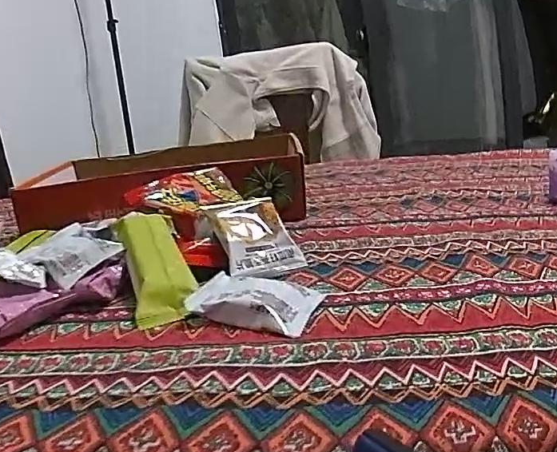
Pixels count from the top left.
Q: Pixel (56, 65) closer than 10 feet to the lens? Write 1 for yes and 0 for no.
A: 1
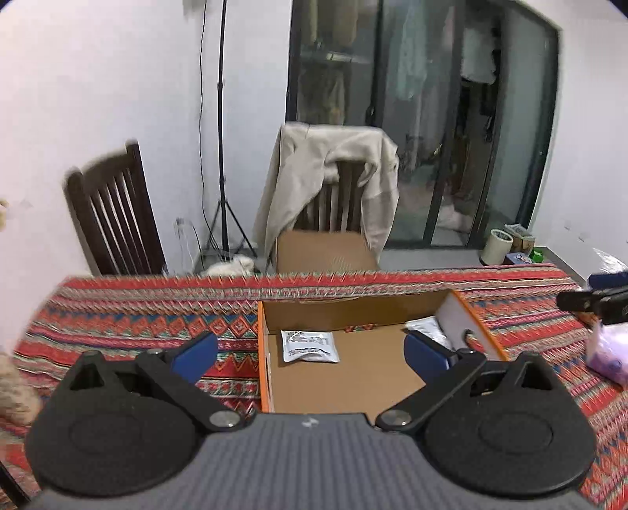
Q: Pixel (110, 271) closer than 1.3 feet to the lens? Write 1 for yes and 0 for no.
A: 0
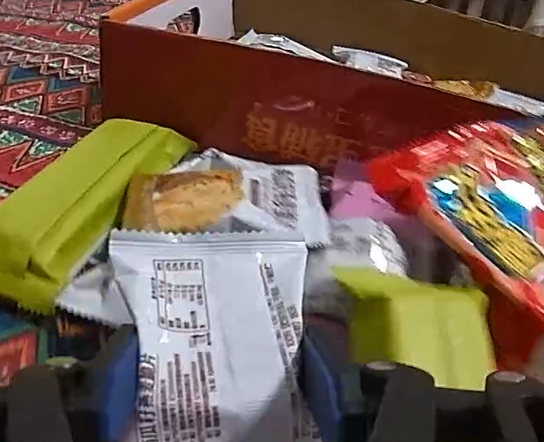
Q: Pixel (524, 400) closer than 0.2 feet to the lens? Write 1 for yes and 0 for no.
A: 0
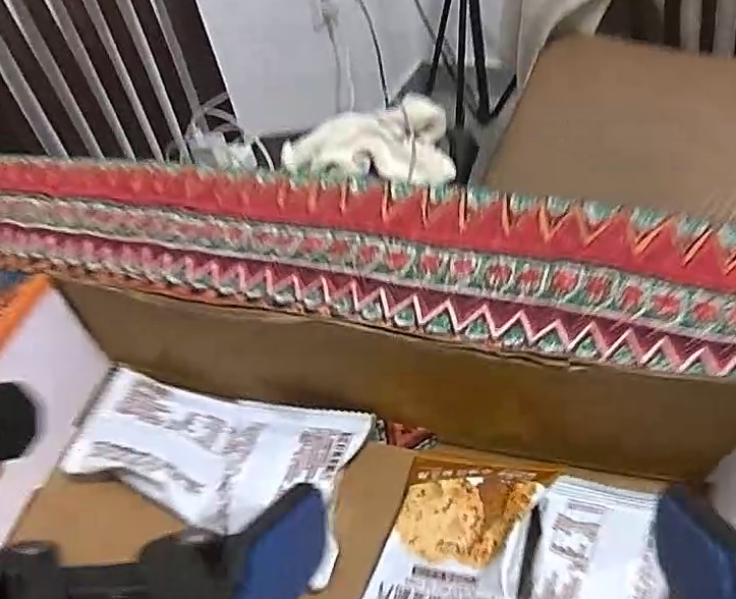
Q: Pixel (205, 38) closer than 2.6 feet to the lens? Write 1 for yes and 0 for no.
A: 0
